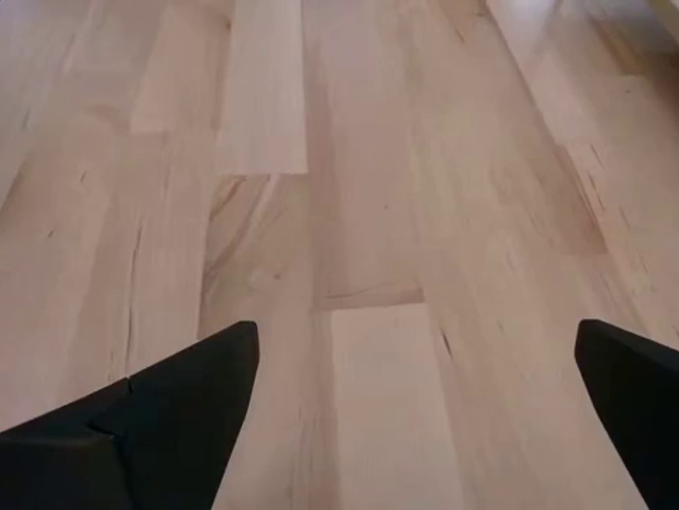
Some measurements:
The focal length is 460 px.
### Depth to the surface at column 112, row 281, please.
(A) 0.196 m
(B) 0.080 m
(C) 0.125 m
A

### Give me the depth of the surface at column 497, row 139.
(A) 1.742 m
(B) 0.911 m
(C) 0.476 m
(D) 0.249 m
D

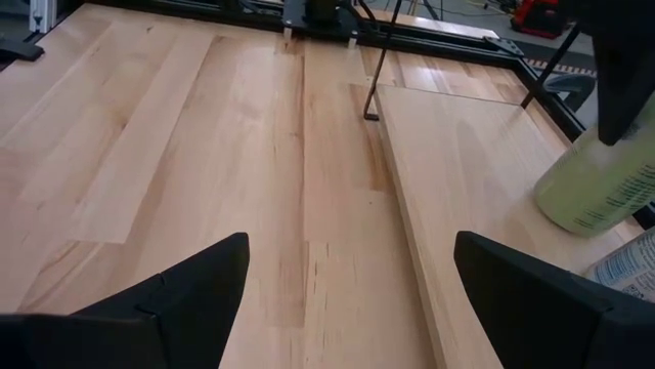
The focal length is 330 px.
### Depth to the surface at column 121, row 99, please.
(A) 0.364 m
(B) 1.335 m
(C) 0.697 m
A

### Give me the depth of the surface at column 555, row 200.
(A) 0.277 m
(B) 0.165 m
A

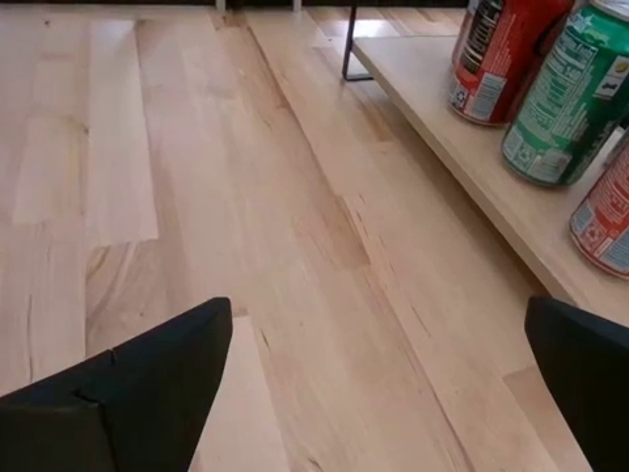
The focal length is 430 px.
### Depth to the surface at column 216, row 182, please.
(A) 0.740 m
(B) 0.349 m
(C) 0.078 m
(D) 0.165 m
B

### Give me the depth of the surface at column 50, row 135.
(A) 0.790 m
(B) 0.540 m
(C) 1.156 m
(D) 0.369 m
D

